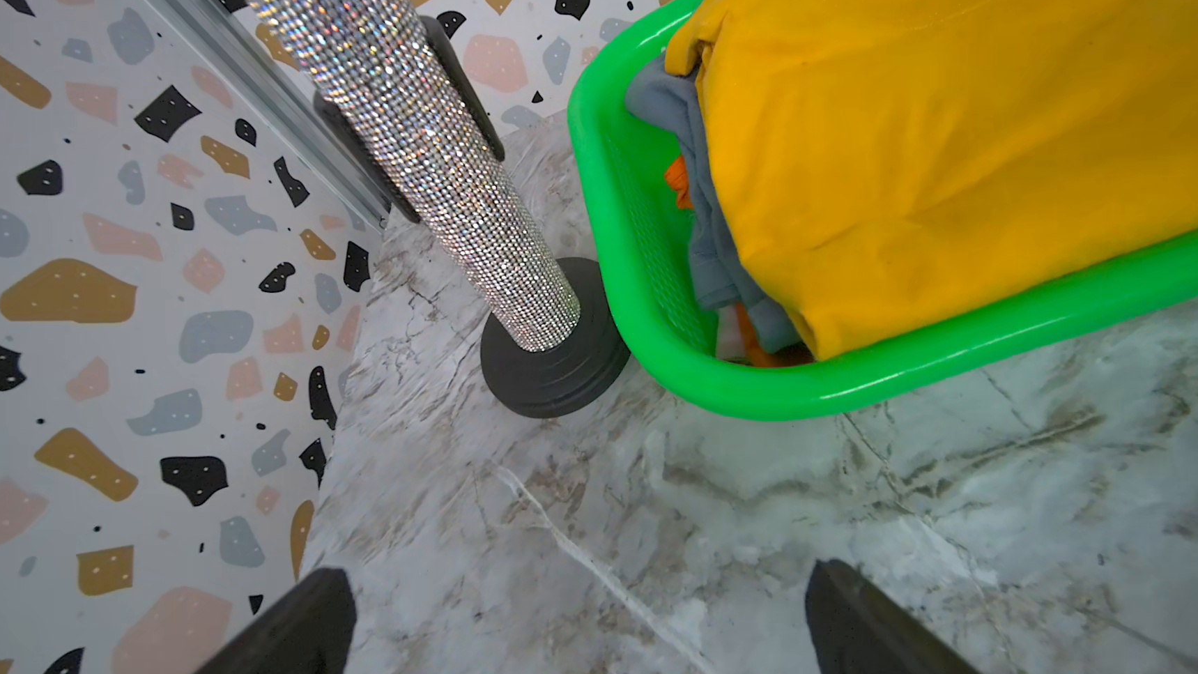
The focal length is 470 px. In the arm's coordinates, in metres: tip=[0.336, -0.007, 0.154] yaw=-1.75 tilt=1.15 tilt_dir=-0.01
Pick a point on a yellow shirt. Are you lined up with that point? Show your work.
Yellow shirt: pixel (969, 126)
Spot straight below the gripper: (702, 644)
Gap right in the image ≈ 0.141 m
Gap up in the image ≈ 0.144 m
Image right, in the arm's axes = (cos(yaw), sin(yaw)) = (cos(-1.75), sin(-1.75)) = (-0.178, -0.984)
Image up, in the arm's axes = (-sin(yaw), cos(yaw)) = (0.984, -0.178)
Move = gap right × image right + gap up × image up = 0.141 × (-0.178, -0.984) + 0.144 × (0.984, -0.178) = (0.117, -0.164) m
Target = tip + move = (0.336, -0.007) + (0.117, -0.164) = (0.453, -0.171) m
Length of the move = √(0.117² + (-0.164)²) = 0.201 m
Lined up (within 0.02 m)? 0.201 ≥ 0.02, so no
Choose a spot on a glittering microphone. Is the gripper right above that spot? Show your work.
Glittering microphone: pixel (389, 105)
Spot straight below the gripper: (702, 644)
Gap right in the image ≈ -0.042 m
Gap up in the image ≈ 0.115 m
Image right, in the arm's axes = (cos(yaw), sin(yaw)) = (cos(-1.75), sin(-1.75)) = (-0.178, -0.984)
Image up, in the arm's axes = (-sin(yaw), cos(yaw)) = (0.984, -0.178)
Move = gap right × image right + gap up × image up = -0.042 × (-0.178, -0.984) + 0.115 × (0.984, -0.178) = (0.121, 0.021) m
Target = tip + move = (0.336, -0.007) + (0.121, 0.021) = (0.457, 0.014) m
Length of the move = √(0.121² + 0.021²) = 0.123 m
Lined up (within 0.02 m)? 0.123 ≥ 0.02, so no
